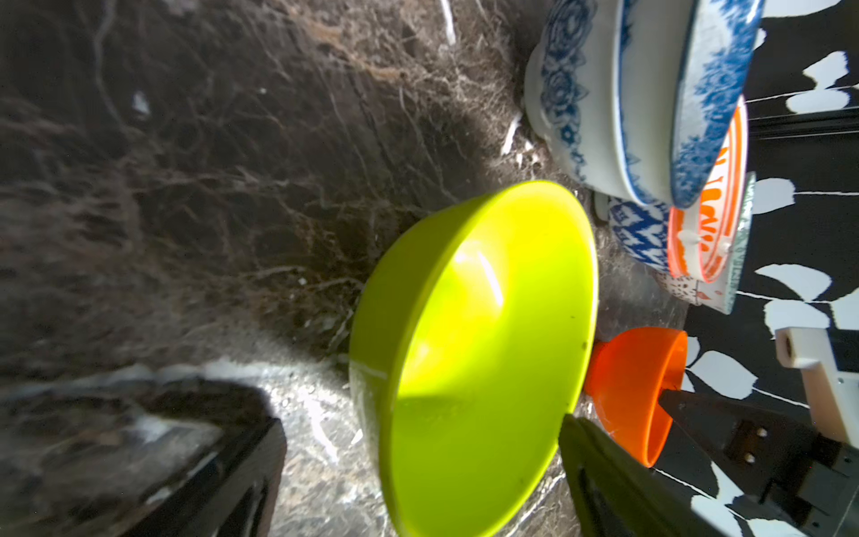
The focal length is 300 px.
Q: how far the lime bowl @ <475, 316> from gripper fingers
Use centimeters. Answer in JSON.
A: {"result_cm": 6.2}
